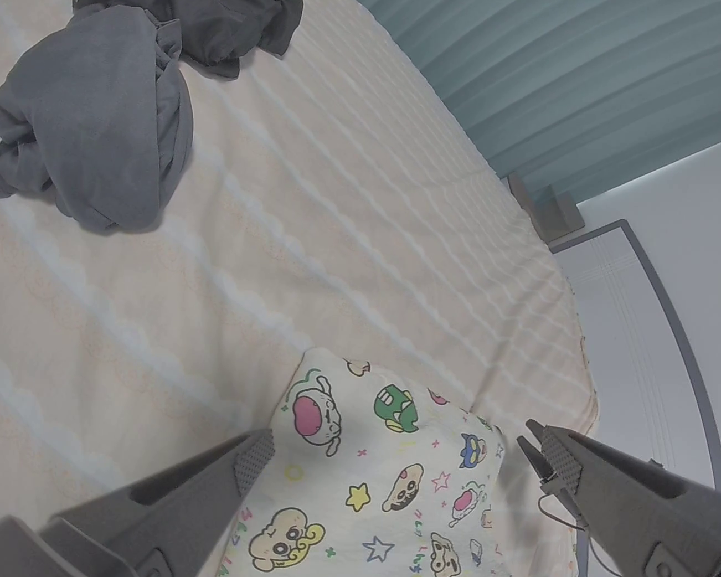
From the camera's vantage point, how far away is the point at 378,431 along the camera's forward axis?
0.700 ft

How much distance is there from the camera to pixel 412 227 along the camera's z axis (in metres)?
0.437

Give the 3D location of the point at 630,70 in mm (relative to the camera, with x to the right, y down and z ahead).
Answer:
(1181, -1028, 741)

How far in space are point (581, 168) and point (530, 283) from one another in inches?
43.86

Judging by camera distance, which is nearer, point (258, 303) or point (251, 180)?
point (258, 303)

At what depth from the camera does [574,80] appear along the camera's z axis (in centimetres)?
90.7

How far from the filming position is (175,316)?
0.184 meters

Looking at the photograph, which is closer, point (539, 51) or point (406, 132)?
point (406, 132)

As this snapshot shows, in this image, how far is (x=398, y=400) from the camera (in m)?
0.239

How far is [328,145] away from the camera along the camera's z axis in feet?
1.206

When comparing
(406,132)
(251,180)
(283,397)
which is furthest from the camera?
(406,132)

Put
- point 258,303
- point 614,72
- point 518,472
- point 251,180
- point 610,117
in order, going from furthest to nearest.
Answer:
point 610,117, point 614,72, point 518,472, point 251,180, point 258,303

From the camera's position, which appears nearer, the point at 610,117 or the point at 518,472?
the point at 518,472

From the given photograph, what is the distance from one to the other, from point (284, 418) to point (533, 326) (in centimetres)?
63.1

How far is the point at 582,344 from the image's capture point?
2.287 ft

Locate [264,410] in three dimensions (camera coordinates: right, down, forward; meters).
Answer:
(-0.072, 0.088, 0.201)

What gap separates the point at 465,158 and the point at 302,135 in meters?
0.681

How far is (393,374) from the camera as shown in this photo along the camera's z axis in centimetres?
26.3

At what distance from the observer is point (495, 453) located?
29.7 cm

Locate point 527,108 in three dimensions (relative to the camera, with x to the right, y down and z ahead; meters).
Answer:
(0.778, -0.886, 1.100)

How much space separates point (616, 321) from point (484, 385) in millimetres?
870

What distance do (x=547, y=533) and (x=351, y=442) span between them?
568 mm

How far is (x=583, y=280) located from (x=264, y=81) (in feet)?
4.384
